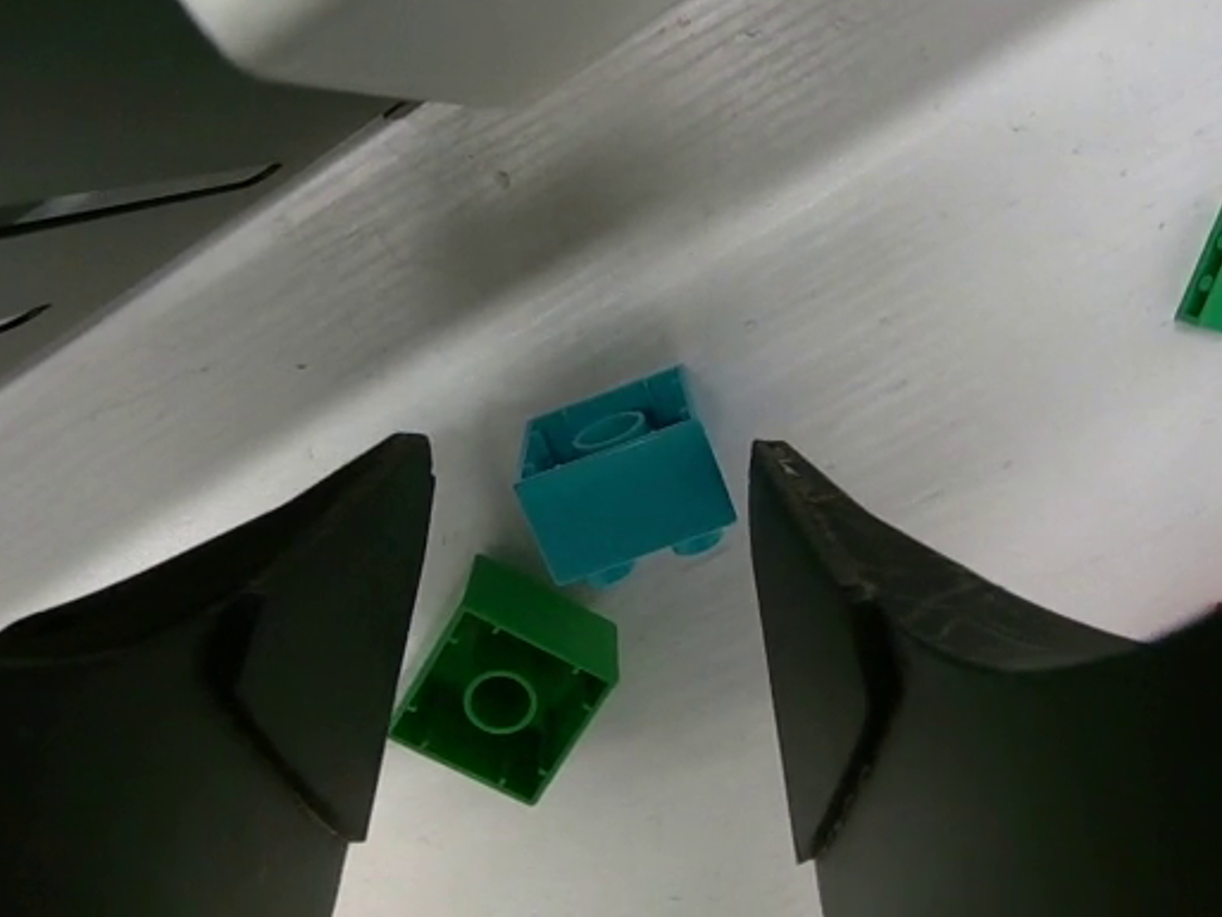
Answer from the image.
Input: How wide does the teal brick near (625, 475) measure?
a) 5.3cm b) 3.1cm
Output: b) 3.1cm
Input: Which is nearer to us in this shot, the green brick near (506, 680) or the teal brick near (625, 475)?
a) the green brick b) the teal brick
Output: b) the teal brick
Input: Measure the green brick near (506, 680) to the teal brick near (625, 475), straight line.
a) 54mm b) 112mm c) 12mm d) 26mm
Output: a) 54mm
